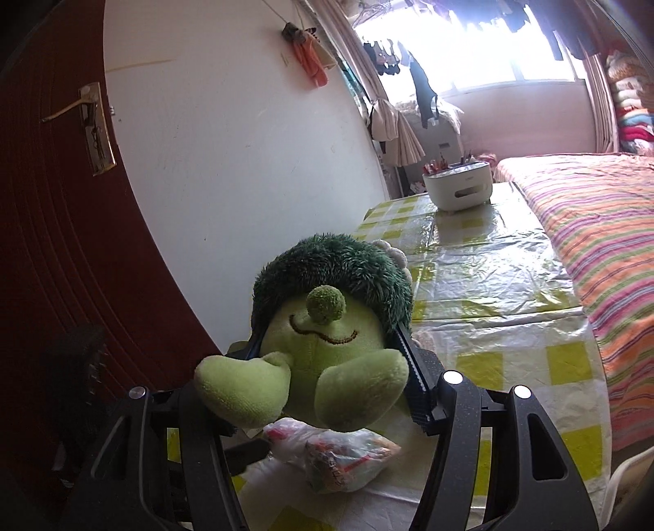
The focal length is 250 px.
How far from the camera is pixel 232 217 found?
2.174ft

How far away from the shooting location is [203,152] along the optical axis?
1.906 feet

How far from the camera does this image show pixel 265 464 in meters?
0.20

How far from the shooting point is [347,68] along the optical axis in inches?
50.58

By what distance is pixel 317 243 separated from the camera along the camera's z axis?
13.0cm

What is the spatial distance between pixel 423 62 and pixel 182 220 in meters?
2.63

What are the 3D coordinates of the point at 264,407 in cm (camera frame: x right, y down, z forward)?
(-1.9, 4.1, 6.4)

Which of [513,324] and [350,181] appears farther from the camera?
[350,181]

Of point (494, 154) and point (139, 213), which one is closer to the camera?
point (139, 213)

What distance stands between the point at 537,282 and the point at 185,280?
709 mm

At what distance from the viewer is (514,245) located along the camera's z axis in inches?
15.44

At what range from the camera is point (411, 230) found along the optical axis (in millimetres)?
649

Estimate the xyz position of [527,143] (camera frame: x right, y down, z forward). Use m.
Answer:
(1.961, -1.218, 1.651)

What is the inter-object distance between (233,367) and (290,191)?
2.822ft

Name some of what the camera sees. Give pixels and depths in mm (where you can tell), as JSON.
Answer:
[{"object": "green plush hedgehog", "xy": [327, 327], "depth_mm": 98}, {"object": "striped bed", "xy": [593, 229]}]

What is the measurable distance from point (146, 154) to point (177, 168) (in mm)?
96

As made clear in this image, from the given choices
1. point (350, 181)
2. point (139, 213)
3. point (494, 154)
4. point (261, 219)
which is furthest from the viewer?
point (494, 154)

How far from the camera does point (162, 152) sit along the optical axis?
1.577 ft
